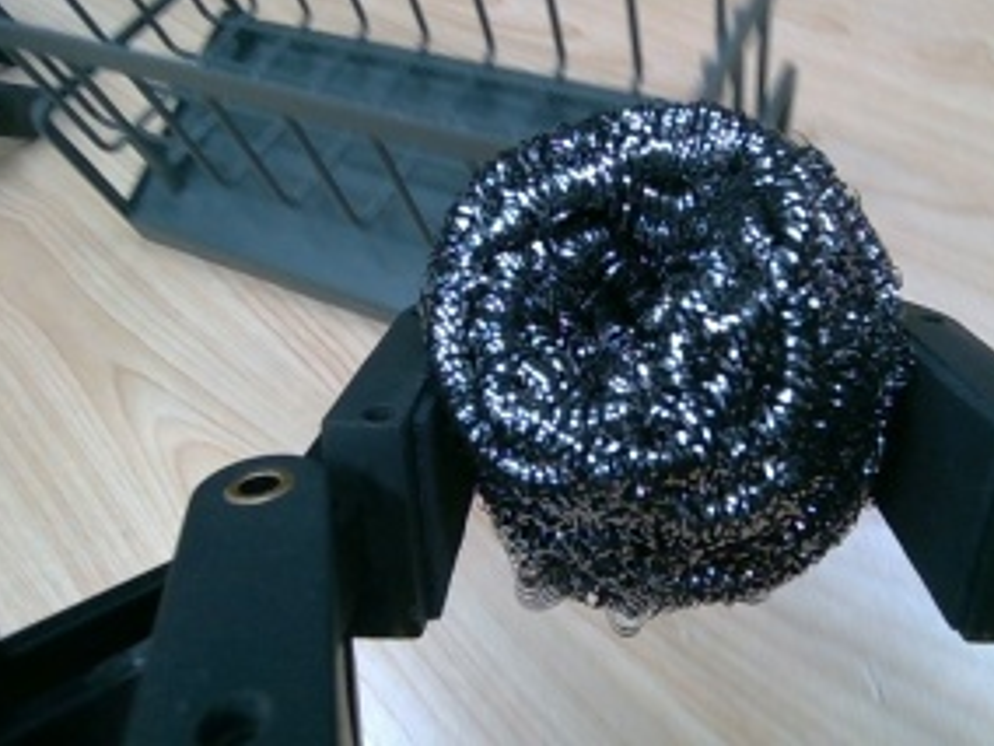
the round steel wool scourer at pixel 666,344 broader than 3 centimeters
Yep.
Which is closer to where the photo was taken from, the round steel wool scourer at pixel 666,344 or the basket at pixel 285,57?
The round steel wool scourer.
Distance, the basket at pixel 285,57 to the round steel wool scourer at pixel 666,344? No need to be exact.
0.27 meters.
